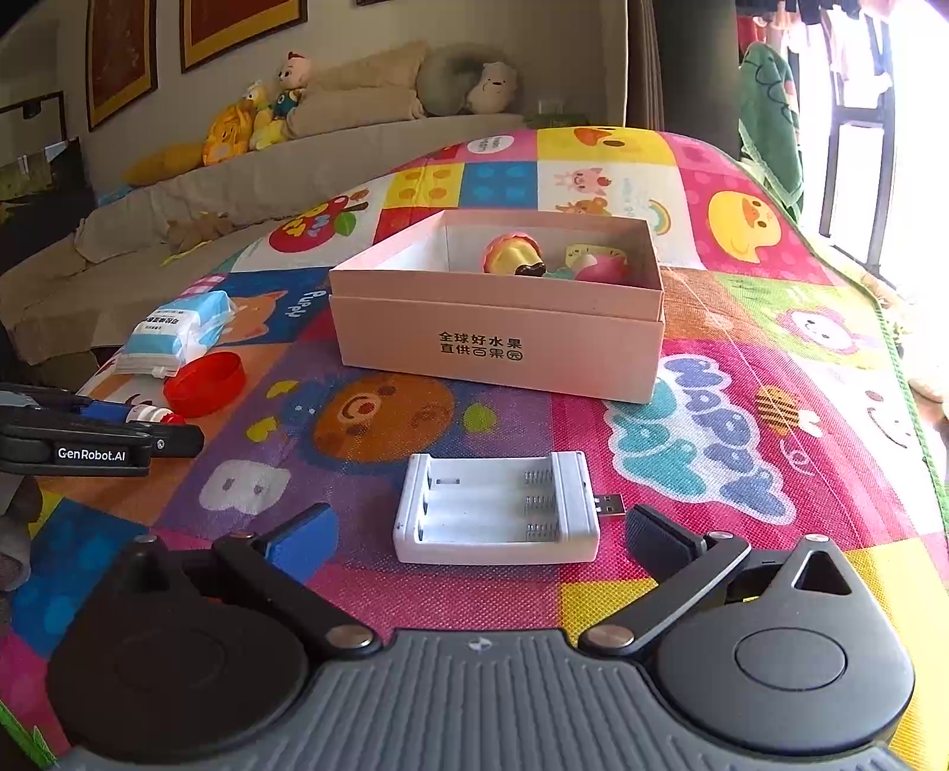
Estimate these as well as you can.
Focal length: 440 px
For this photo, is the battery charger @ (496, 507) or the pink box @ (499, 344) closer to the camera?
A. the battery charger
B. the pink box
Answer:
A
